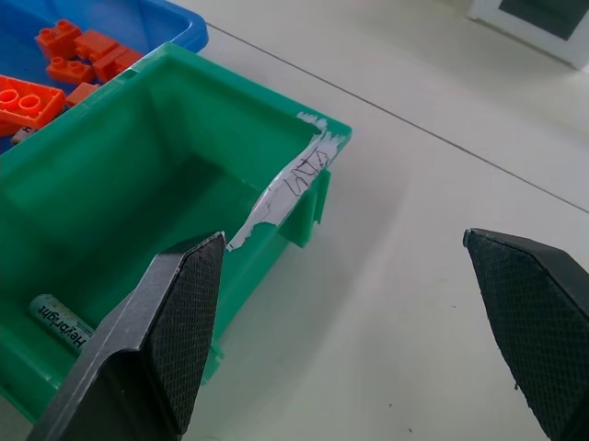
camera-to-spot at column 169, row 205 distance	23cm
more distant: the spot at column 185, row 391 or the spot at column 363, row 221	The spot at column 363, row 221
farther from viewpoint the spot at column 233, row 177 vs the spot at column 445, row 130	The spot at column 445, row 130
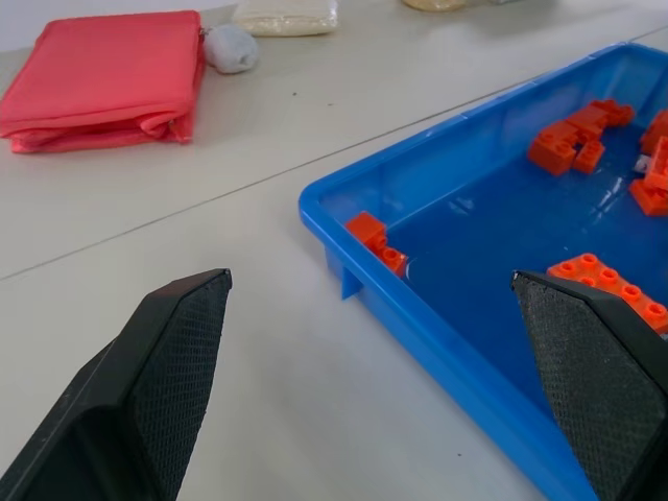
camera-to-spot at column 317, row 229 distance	21cm
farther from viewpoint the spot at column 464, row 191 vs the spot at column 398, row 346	The spot at column 464, row 191
